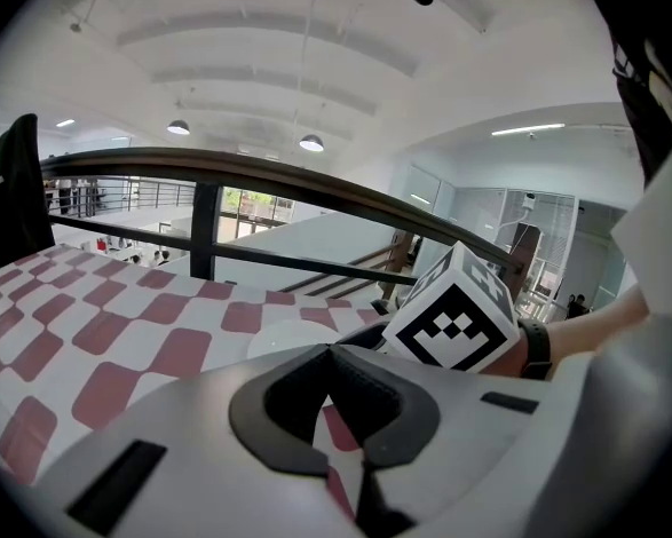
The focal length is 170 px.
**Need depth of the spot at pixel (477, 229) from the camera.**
It's roughly 2.76 meters from the lens.

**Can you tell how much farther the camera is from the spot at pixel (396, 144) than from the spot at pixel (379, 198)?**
1.91 meters, approximately.

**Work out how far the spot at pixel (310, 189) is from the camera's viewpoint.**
The spot at pixel (310, 189) sits about 0.37 meters away.

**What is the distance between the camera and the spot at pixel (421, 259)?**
It's about 3.61 meters away.

